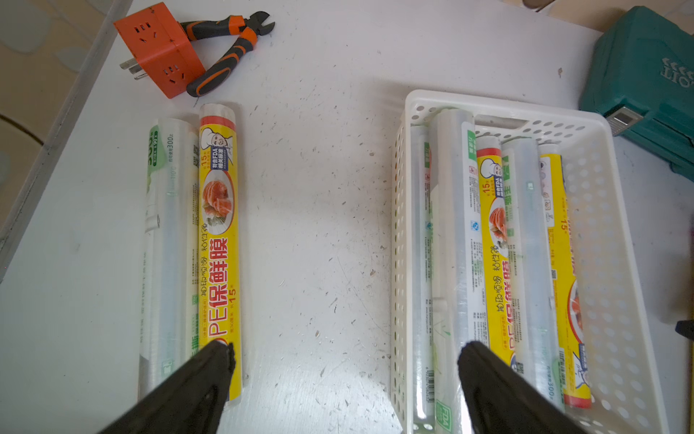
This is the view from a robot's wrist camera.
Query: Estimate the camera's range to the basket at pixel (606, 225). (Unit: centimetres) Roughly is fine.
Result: The depth is 28 cm.
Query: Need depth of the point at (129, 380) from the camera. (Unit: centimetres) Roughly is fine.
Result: I'd say 25 cm.
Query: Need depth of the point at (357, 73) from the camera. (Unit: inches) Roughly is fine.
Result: Depth: 14 in.
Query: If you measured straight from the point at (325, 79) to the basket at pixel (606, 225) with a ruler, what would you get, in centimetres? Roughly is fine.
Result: Approximately 39 cm.
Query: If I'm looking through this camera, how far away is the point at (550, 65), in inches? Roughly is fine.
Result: 16 in, roughly.
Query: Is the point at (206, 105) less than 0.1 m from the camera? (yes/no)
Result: no
